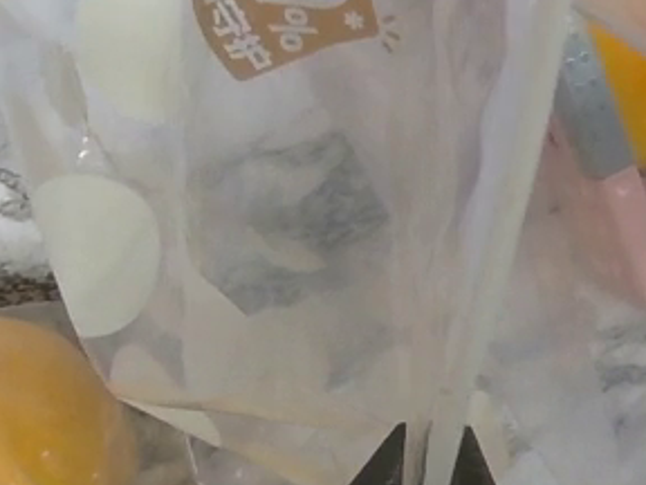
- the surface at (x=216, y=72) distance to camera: 11.2 inches
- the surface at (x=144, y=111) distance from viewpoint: 11.2 inches
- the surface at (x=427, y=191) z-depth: 11.2 inches
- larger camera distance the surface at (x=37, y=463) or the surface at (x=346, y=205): the surface at (x=346, y=205)
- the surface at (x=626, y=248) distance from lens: 8.8 inches
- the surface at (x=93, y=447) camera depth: 9.6 inches
